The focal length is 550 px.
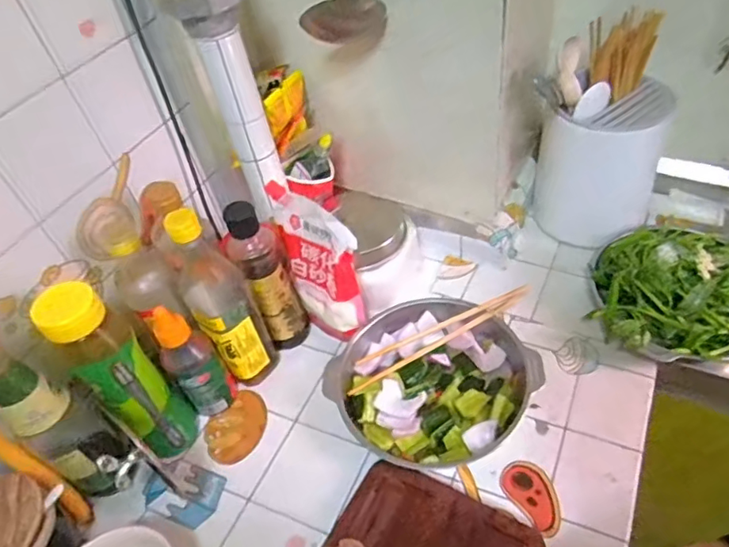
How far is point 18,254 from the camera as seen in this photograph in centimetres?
56.4

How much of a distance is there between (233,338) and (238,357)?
0.032 metres

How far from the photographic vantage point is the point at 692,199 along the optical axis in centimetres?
82.3

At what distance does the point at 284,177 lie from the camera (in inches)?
29.32

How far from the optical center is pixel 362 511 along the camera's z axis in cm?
56.6

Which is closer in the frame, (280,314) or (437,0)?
(437,0)

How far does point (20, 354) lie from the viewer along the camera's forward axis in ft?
1.876

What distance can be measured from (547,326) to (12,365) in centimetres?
57.7

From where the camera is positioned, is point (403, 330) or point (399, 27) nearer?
point (399, 27)

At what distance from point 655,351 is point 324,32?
0.519 m

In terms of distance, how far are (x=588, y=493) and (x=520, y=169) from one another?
1.541ft

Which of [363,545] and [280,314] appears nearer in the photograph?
[363,545]

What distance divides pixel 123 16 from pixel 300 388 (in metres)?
0.451

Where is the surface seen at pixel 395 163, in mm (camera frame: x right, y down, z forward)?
(45, -157, 795)

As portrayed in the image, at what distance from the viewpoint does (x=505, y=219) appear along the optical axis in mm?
777

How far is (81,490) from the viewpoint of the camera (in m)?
0.612

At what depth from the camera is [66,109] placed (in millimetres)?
562

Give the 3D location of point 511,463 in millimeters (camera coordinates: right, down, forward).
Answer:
(161, 208, 594)

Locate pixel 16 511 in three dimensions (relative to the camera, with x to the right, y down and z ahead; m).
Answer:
(-0.312, 0.215, 0.532)

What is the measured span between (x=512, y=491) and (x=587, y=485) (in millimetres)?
80

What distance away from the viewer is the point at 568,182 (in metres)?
0.737
